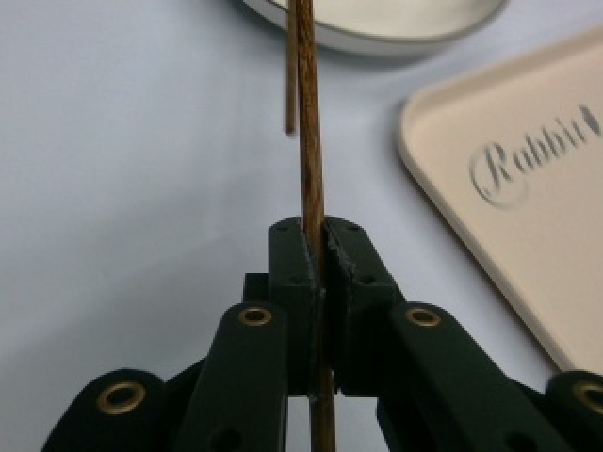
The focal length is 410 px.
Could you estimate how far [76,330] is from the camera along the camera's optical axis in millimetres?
140

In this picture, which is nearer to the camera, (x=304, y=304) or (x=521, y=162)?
(x=304, y=304)

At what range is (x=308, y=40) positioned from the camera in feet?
0.402

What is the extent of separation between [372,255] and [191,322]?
8.8 centimetres

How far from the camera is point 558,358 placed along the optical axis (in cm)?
16.8

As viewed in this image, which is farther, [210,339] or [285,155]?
[285,155]

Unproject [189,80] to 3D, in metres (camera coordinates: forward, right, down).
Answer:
(0.195, -0.054, -0.071)

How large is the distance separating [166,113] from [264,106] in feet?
0.152

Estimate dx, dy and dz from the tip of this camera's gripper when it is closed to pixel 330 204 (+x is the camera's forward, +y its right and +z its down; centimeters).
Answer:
(6.7, 1.0, -1.7)

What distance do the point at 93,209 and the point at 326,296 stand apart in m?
0.112

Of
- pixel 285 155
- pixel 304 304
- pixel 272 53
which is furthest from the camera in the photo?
pixel 272 53

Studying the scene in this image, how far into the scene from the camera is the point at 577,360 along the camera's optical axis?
0.562ft

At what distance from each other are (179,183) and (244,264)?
4.5 cm

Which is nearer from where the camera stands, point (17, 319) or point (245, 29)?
point (17, 319)

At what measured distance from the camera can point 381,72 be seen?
0.222m

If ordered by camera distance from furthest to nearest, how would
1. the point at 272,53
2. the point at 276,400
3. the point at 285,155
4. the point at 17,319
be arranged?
the point at 272,53 > the point at 285,155 > the point at 17,319 > the point at 276,400

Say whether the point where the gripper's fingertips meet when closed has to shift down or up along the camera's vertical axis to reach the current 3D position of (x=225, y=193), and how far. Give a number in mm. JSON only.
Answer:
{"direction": "up", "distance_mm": 22}

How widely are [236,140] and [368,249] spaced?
11.5cm

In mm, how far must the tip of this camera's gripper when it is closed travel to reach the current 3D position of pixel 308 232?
9

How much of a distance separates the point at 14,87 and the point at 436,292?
0.204 metres

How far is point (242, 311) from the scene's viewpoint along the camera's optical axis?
0.073 metres

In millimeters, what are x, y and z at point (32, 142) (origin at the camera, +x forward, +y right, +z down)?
(165, -113, -35)

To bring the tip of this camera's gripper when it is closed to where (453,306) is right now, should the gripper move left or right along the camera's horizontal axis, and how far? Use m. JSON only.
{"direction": "right", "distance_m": 0.059}

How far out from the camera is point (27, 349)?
0.439 feet

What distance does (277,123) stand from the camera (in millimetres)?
195

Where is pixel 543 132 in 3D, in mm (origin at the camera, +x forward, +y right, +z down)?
(227, 130, -50)

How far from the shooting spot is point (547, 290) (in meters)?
0.183
